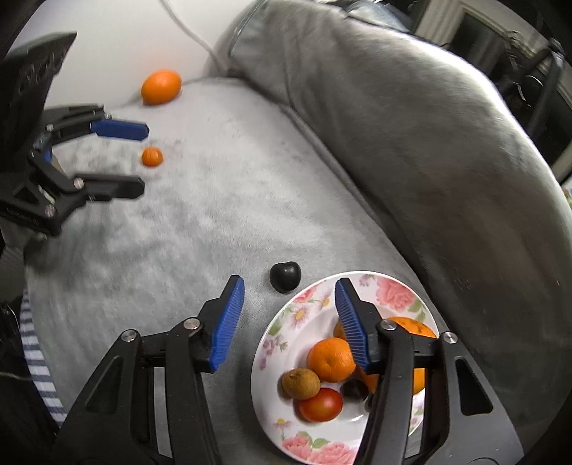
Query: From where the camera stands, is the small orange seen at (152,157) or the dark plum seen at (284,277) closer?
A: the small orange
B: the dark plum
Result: B
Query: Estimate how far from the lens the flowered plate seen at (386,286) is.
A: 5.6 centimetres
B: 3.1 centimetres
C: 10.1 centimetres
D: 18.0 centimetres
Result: D
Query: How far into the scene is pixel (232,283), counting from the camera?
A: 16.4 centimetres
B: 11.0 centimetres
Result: B
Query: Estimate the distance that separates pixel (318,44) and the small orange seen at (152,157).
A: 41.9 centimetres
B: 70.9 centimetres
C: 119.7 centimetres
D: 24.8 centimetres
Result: D
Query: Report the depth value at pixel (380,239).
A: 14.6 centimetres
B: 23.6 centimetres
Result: B
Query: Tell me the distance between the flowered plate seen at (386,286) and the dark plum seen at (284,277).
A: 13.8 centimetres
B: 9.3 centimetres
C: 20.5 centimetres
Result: B
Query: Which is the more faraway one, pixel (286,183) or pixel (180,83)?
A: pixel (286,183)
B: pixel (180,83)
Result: B
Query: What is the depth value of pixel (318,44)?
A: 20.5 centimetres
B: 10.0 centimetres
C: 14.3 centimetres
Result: A
